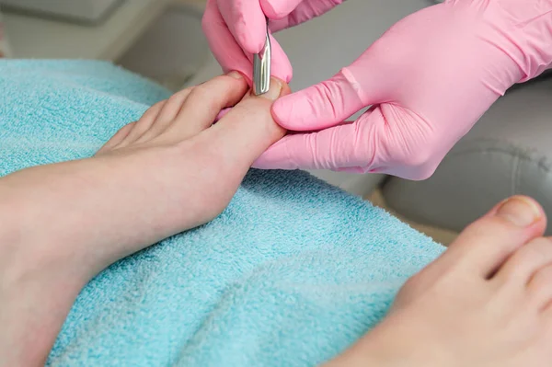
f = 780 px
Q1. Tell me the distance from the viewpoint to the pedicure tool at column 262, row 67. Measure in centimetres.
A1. 38.4 cm.

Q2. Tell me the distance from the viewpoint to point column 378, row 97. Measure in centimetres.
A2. 38.1 cm.

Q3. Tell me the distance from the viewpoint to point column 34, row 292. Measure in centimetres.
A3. 32.0 cm.

